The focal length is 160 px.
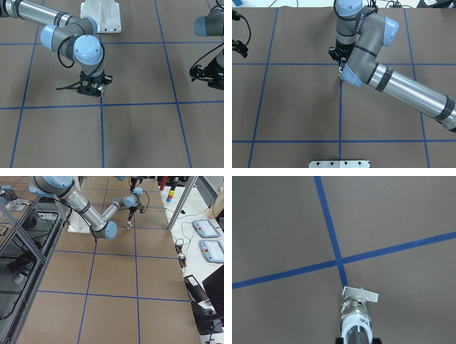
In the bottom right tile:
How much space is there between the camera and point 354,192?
0.797 ft

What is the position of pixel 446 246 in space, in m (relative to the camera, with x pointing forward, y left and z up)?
(0.249, -0.159, 0.020)

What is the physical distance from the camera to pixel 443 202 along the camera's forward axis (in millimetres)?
240

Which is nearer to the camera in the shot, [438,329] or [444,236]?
[444,236]

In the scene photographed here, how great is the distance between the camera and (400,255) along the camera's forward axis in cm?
25.4

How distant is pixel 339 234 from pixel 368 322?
135mm

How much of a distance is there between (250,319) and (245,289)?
0.175ft

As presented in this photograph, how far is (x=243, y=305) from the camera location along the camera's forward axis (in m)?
0.28

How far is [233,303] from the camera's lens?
0.28 m

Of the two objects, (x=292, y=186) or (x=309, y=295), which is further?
(x=309, y=295)

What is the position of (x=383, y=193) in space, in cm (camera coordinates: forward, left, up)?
(24.2, -5.9, 9.9)

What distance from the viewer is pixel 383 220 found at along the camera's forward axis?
247 millimetres

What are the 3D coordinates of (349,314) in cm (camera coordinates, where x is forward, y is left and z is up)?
(19.1, -0.6, -6.6)

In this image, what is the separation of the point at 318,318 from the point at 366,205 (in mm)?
200

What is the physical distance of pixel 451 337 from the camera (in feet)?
0.89

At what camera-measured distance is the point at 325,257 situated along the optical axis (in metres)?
0.26

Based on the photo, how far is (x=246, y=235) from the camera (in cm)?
25.8

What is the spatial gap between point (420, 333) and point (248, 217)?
13.29 inches

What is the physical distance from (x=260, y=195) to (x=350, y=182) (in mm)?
140

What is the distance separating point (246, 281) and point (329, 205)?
18.6 cm
